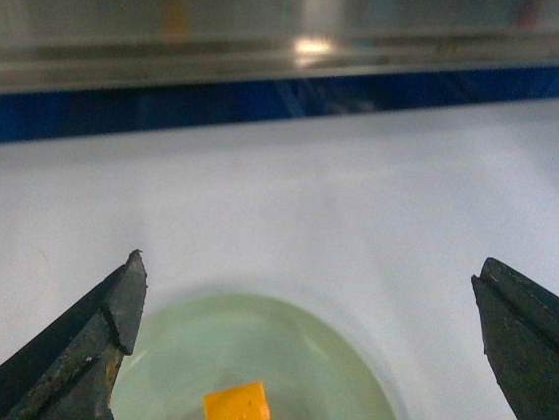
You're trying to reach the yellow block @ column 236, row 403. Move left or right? left
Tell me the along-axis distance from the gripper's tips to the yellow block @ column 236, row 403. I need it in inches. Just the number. 1.4
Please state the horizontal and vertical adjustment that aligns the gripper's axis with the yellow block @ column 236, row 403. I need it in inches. left: 0.9, down: 4.3
